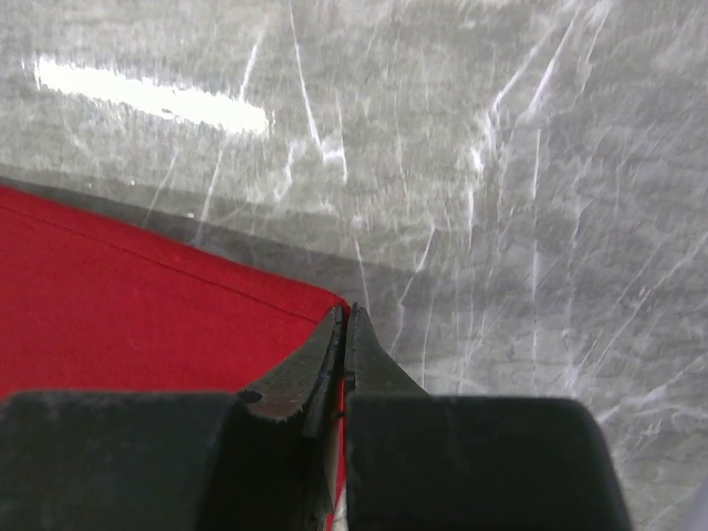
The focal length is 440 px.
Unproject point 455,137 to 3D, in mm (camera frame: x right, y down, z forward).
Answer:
(36, -49, 170)

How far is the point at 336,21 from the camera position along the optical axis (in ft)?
0.53

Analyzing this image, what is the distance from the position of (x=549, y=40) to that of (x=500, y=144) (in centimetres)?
4.0

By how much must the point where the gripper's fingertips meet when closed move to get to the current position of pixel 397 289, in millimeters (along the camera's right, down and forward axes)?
(21, -7, 41)

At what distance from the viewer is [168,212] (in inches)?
7.39

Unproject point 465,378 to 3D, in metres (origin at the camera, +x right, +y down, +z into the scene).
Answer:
(0.047, 0.053, 0.200)

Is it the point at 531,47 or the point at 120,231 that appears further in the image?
the point at 120,231

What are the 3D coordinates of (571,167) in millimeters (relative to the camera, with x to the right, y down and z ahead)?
(82, -38, 170)

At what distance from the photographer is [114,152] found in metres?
0.18

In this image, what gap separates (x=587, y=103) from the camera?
163 millimetres

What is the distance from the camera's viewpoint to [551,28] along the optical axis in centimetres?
15.7

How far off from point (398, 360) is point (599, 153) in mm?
120

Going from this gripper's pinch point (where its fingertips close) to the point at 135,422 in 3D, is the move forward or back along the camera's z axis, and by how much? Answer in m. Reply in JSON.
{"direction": "back", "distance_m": 0.117}

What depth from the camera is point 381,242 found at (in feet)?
0.61

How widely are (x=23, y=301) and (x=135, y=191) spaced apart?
0.266 ft

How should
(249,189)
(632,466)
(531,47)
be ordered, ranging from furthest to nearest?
(632,466) → (249,189) → (531,47)

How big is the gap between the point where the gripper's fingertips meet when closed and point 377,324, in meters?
0.05

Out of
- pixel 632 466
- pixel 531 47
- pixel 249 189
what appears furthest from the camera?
pixel 632 466

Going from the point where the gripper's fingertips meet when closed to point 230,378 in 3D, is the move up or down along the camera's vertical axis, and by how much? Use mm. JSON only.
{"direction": "down", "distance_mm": 35}

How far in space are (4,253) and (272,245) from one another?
0.412 feet

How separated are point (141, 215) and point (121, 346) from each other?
6.5cm

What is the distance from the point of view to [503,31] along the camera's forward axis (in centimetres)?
15.9

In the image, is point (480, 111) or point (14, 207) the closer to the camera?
point (480, 111)

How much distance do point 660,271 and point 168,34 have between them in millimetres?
220

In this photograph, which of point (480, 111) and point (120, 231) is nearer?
point (480, 111)

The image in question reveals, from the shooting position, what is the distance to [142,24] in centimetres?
16.7

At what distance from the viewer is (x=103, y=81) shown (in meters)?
0.17
